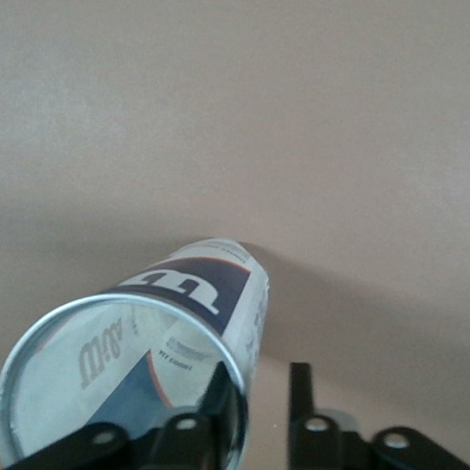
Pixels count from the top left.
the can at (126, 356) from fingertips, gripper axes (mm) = left: 62, up: 5, forward: 38
